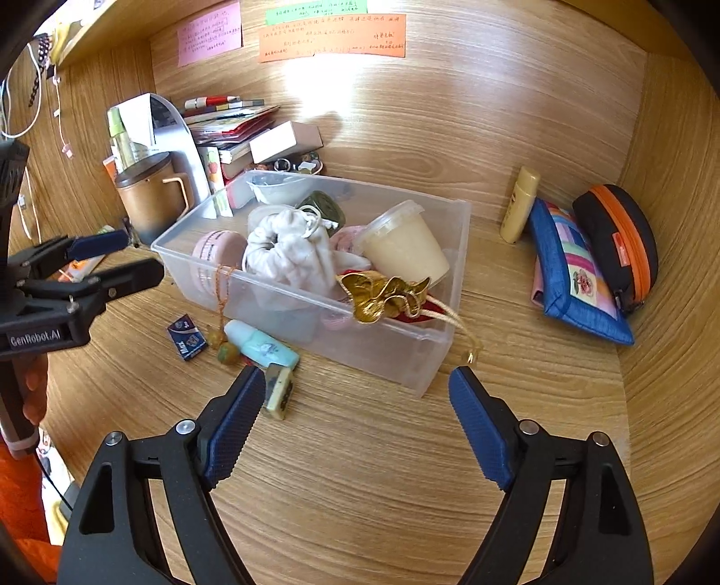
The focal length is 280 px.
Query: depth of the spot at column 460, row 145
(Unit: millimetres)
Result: approx. 299 mm
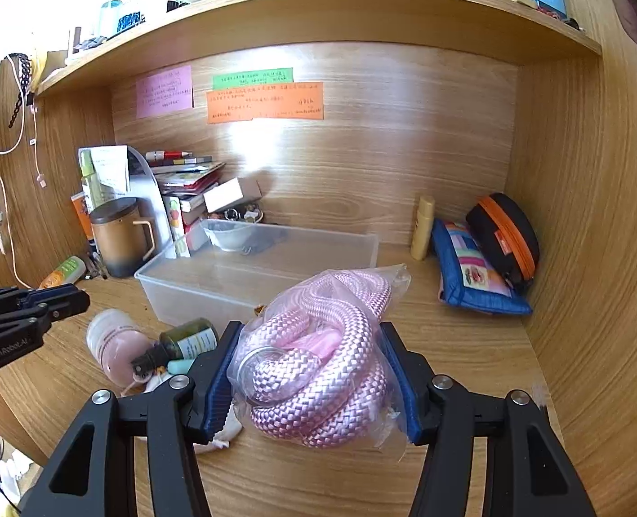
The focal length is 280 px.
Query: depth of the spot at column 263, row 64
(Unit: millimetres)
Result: approx. 359 mm
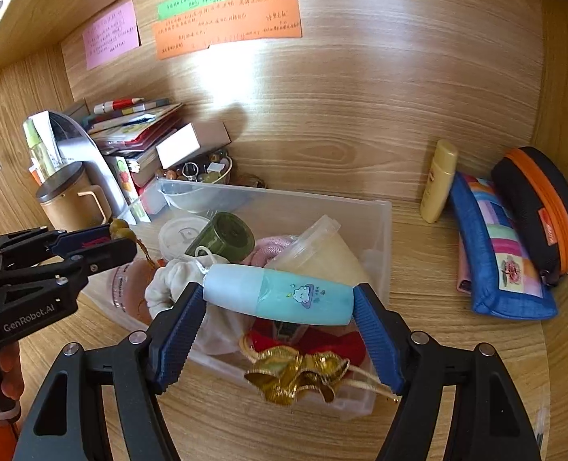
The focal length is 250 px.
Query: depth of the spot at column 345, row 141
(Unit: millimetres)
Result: approx. 294 mm
